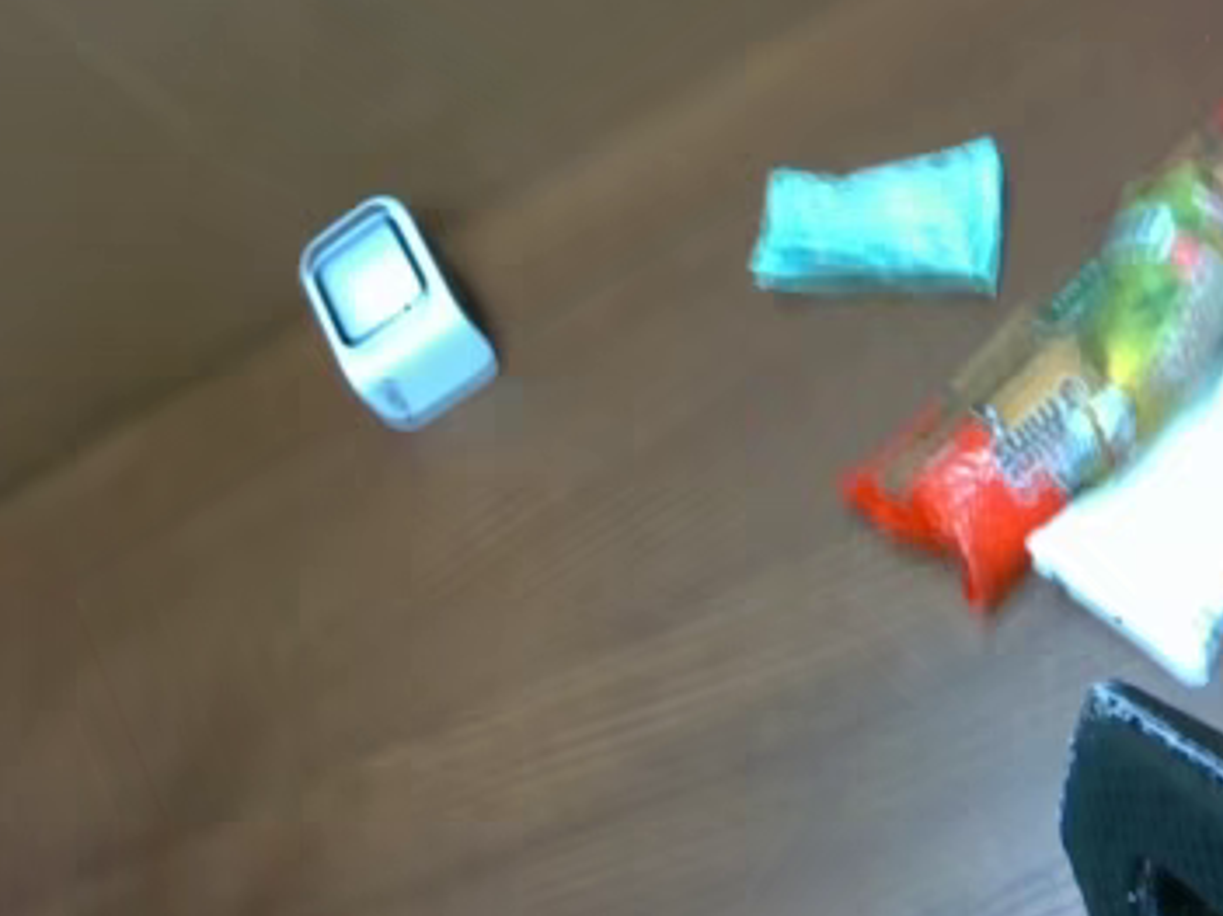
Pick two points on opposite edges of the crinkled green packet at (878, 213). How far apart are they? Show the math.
True size ~ 12.4 cm
Opposite edges: (769, 212), (999, 216)
Apparent size = sqrt((999 - 769)**2 + (216 - 212)**2) = 230 px
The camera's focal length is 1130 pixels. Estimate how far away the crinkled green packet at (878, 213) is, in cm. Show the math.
Depth = focal length * true size / apparent size = 1130 * 12.4 / 230 = 60.9 cm
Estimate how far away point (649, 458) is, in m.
0.66
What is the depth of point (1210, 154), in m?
0.53
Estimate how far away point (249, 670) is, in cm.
73.8
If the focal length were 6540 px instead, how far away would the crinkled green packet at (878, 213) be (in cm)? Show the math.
Depth = focal length * true size / apparent size = 6540 * 12.4 / 230 = 352.6 cm
